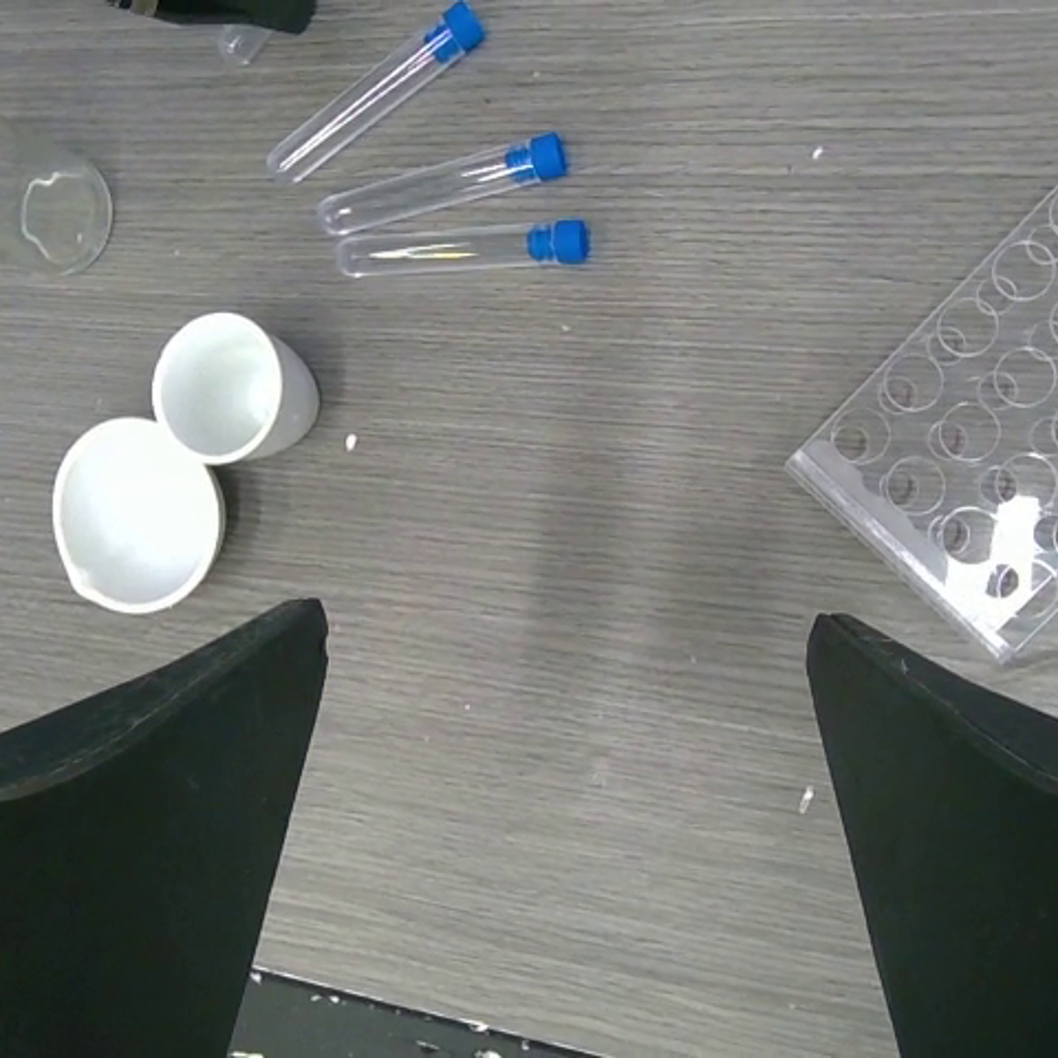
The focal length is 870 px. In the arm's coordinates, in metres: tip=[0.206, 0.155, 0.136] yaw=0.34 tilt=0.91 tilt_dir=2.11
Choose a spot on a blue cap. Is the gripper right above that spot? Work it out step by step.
Blue cap: at (563, 241)
Where the gripper would land: (669, 589)
Error right in the picture ≈ -0.030 m
Error up in the picture ≈ 0.106 m
Picture right, in the arm's axes = (cos(yaw), sin(yaw)) = (cos(0.34), sin(0.34)) = (0.943, 0.333)
Picture up, in the arm's axes = (-sin(yaw), cos(yaw)) = (-0.333, 0.943)
Move = error right · picture right + error up · picture up = -0.030 · (0.943, 0.333) + 0.106 · (-0.333, 0.943) = (-0.064, 0.090) m
Goal = tip + move = (0.206, 0.155) + (-0.064, 0.090) = (0.142, 0.245) m
Length of the move = √((-0.064)² + 0.090²) = 0.110 m
Lined up (within 0.02 m)? 0.110 ≥ 0.02, so no
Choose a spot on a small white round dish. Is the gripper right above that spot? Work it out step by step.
Small white round dish: at (137, 505)
Where the gripper would land: (669, 589)
Error right in the picture ≈ -0.179 m
Error up in the picture ≈ 0.025 m
Picture right, in the arm's axes = (cos(yaw), sin(yaw)) = (cos(0.34), sin(0.34)) = (0.943, 0.333)
Picture up, in the arm's axes = (-sin(yaw), cos(yaw)) = (-0.333, 0.943)
Move = error right · picture right + error up · picture up = -0.179 · (0.943, 0.333) + 0.025 · (-0.333, 0.943) = (-0.177, -0.036) m
Goal = tip + move = (0.206, 0.155) + (-0.177, -0.036) = (0.029, 0.119) m
Length of the move = √((-0.177)² + (-0.036)²) = 0.181 m
Lined up (within 0.02 m)? 0.181 ≥ 0.02, so no
